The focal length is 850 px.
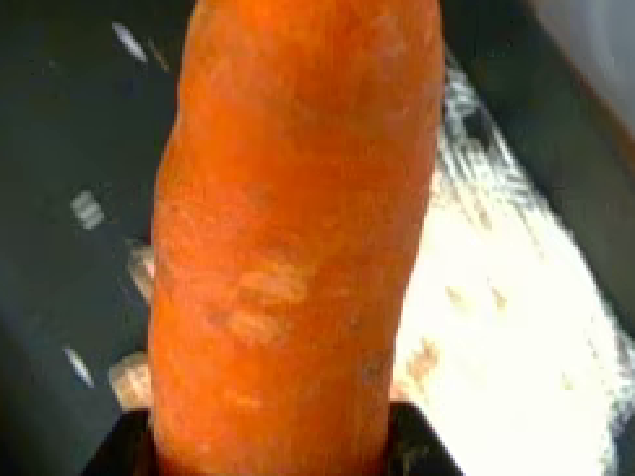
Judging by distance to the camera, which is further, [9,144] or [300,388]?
[9,144]

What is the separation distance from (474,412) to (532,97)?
3.33 inches

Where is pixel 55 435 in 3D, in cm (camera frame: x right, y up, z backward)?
(-7.1, -5.3, -23.0)

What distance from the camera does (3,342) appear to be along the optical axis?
227 millimetres

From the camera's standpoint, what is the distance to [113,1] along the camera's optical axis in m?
0.22

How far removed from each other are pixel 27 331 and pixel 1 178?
0.137ft

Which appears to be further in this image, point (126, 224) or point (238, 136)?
point (126, 224)

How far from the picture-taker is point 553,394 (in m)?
0.24

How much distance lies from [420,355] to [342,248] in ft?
0.51

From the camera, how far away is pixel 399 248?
81 mm

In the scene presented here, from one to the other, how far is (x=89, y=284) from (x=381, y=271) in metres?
0.16

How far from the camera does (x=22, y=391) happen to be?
0.750 feet

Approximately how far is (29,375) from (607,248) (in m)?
0.16

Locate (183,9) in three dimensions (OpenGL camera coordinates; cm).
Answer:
(-3.7, 6.3, -22.5)

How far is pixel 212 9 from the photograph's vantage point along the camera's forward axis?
0.248 feet

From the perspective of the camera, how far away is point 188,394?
0.271 feet

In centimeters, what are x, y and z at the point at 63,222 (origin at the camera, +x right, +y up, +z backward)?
(-6.9, 0.4, -22.6)

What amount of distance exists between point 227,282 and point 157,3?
0.543 ft

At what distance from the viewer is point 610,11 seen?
0.777 feet

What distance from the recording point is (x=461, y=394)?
23.1 centimetres

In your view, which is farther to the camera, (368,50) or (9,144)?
(9,144)
